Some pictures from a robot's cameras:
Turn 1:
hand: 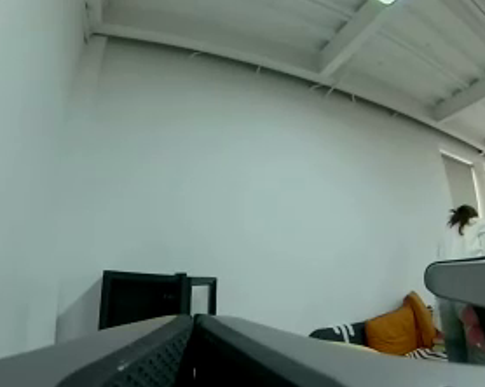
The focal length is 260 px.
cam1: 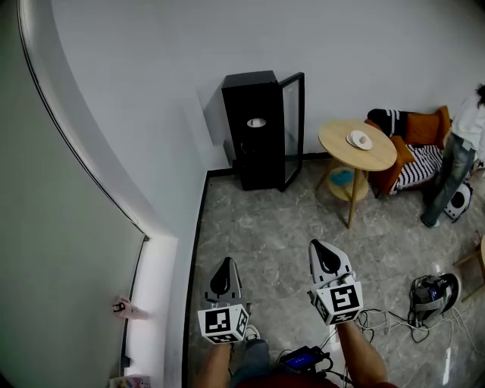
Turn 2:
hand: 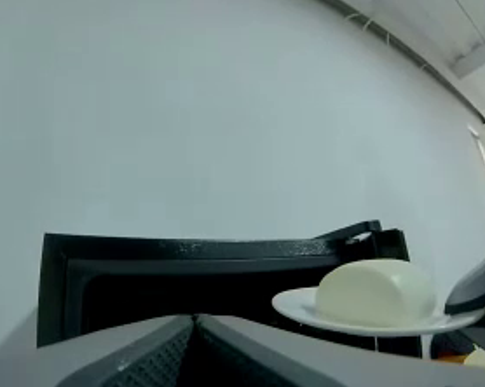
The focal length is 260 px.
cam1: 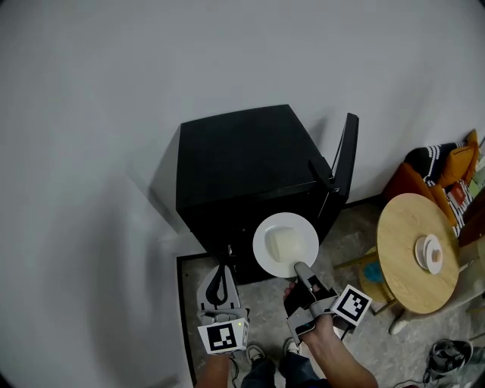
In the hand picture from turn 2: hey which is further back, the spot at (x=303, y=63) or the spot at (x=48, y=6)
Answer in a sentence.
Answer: The spot at (x=303, y=63) is more distant.
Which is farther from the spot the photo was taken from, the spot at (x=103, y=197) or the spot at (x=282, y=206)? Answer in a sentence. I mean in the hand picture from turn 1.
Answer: The farther one is the spot at (x=282, y=206).
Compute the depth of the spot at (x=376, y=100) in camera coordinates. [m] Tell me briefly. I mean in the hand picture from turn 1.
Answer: 2.59 metres from the camera.
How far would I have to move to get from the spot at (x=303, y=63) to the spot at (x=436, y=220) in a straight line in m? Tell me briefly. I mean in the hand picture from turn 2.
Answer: About 1.18 metres, straight-line.
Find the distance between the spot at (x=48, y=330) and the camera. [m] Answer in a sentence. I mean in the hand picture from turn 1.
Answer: It's roughly 1.13 metres from the lens.
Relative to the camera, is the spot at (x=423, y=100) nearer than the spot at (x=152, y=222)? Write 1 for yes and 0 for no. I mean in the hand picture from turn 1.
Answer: 0
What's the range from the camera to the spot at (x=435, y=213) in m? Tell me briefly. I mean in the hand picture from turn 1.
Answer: Maybe 2.79 metres.
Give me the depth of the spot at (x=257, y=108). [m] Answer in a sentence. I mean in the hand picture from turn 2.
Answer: It's 0.95 metres away.
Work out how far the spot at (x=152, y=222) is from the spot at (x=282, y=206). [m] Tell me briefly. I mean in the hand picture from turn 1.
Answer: Roughly 0.96 metres.
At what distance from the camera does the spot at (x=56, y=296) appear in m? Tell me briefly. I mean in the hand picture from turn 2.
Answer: 0.18 metres.
